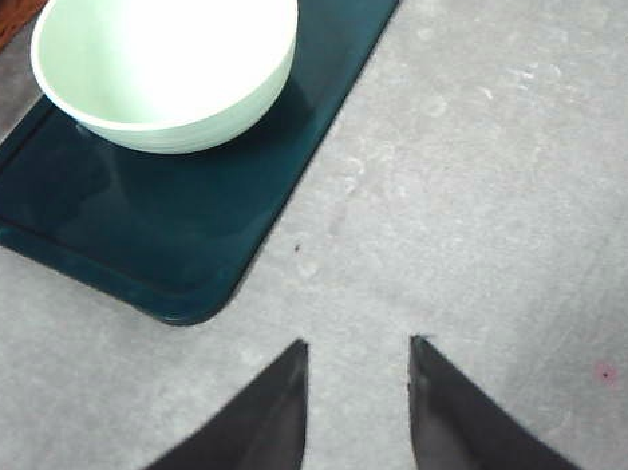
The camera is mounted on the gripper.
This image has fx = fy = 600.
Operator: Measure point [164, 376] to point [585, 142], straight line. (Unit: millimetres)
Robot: My estimate is 251 millimetres.
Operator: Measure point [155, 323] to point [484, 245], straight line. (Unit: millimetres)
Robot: My estimate is 168 millimetres.
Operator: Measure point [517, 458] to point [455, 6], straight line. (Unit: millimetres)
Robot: My estimate is 352 millimetres.
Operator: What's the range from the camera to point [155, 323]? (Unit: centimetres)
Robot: The depth is 31 centimetres.
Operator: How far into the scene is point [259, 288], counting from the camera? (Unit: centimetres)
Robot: 31 centimetres.
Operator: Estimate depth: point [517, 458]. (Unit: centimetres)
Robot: About 8 centimetres from the camera.
